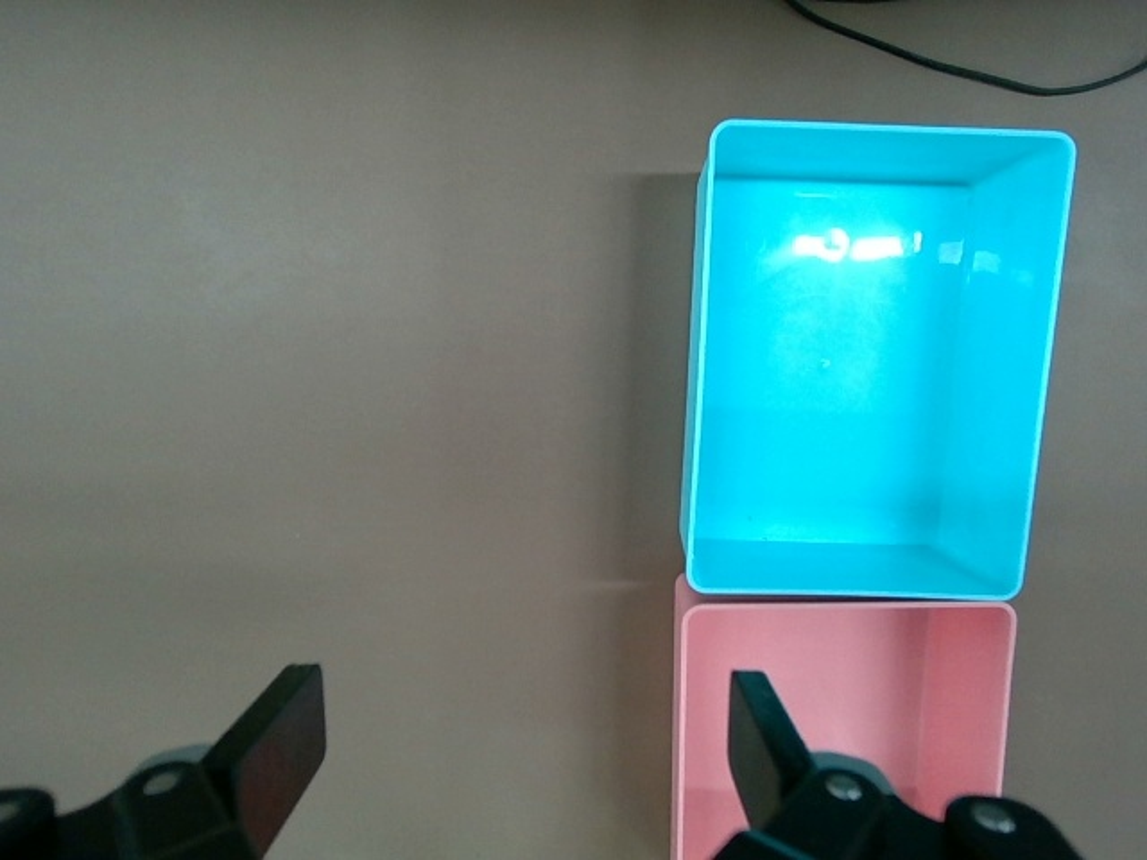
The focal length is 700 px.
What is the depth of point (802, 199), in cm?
55.1
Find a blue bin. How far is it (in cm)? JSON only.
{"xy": [879, 264], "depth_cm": 55.7}
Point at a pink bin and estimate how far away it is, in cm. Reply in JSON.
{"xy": [898, 685], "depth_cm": 60.0}
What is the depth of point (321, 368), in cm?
56.5
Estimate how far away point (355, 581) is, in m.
0.587
